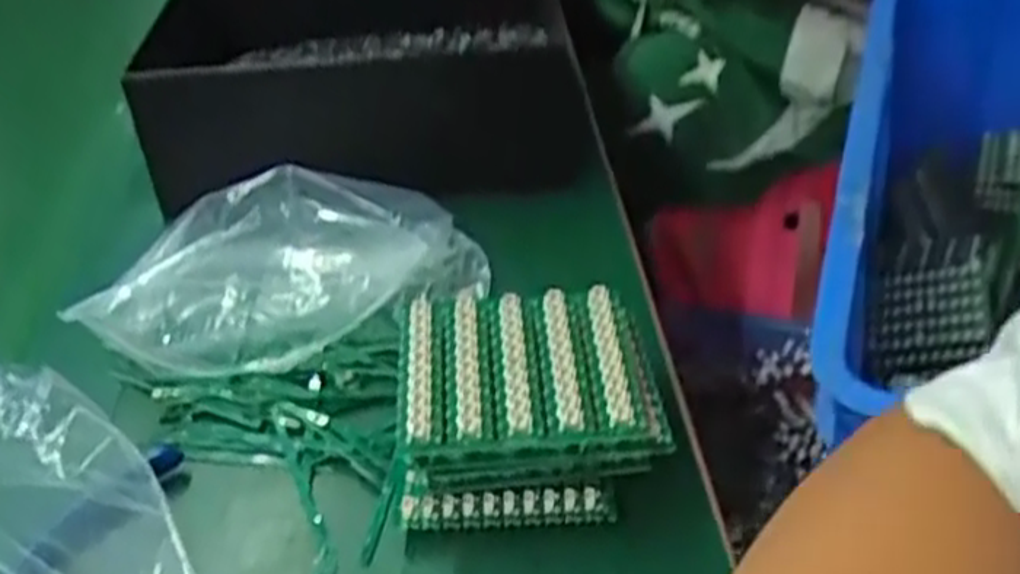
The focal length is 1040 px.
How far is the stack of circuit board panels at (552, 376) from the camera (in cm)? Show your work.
Edges: (396, 432), (672, 432)
Real size ≈ 10.7 cm
Size in the image = 672 - 396 = 276 px
Distance = focal length * real size / size in the image = 1040 * 10.7 / 276 = 40.3 cm
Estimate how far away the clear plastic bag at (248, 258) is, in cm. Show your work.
Edges: (98, 338), (440, 204)
Real size ≈ 16.6 cm
Size in the image = sqrt((440 - 98)^2 + (338 - 204)^2) = 367 px
Distance = focal length * real size / size in the image = 1040 * 16.6 / 367 = 47.0 cm
